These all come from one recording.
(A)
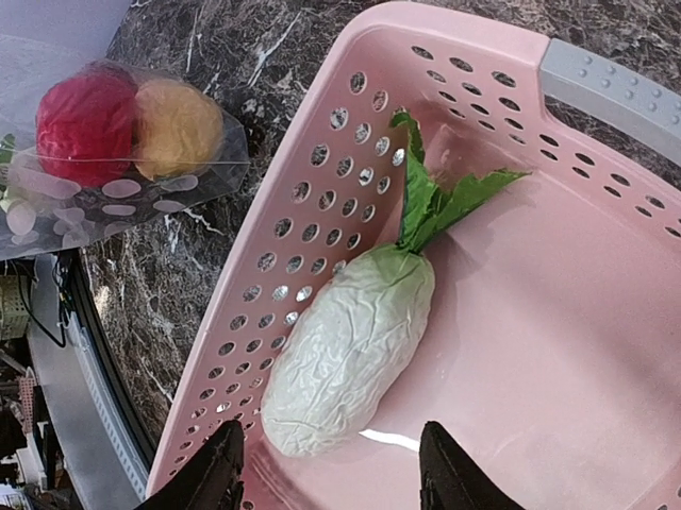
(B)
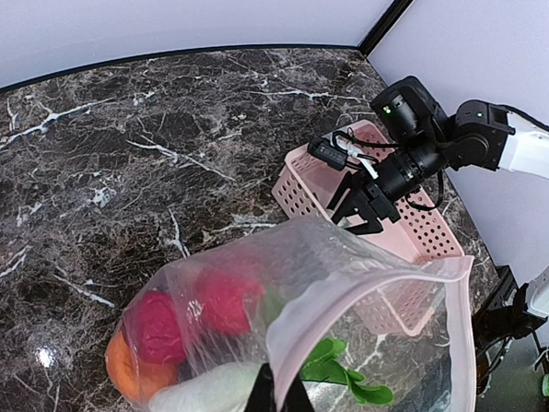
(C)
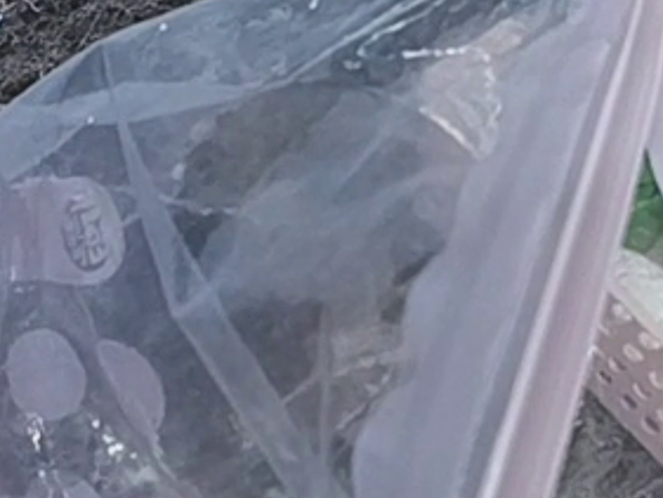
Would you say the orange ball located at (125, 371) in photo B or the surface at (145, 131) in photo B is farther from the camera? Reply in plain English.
The surface at (145, 131) in photo B, it's more distant.
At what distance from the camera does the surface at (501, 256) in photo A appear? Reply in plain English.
Around 5.9 inches.
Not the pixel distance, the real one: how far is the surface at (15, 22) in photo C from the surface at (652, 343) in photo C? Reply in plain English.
Roughly 13.7 inches.
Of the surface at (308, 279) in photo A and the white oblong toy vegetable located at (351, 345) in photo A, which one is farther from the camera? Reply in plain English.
I think the surface at (308, 279) in photo A.
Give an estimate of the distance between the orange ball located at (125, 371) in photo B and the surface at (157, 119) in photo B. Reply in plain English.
13.9 inches
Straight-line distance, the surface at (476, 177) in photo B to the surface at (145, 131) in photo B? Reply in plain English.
approx 29.4 inches
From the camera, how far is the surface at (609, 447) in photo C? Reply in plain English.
Maybe 13.2 inches.
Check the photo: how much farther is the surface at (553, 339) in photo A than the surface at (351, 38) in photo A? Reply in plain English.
About 1.1 inches further away.
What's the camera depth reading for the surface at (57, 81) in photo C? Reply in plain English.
I'd say 14.6 inches.
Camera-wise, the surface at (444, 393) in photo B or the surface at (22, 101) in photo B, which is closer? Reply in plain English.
The surface at (22, 101) in photo B, it seems.
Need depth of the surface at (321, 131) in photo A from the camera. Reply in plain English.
The depth is 4.7 inches.
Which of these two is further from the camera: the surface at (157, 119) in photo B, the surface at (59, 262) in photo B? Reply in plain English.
The surface at (157, 119) in photo B lies farther out.
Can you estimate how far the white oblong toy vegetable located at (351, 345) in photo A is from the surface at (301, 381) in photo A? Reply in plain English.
I'd say 1.2 inches.
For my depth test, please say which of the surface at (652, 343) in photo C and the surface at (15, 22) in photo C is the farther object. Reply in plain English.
The surface at (15, 22) in photo C is further.
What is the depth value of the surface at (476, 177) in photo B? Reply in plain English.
It's roughly 27.0 inches from the lens.
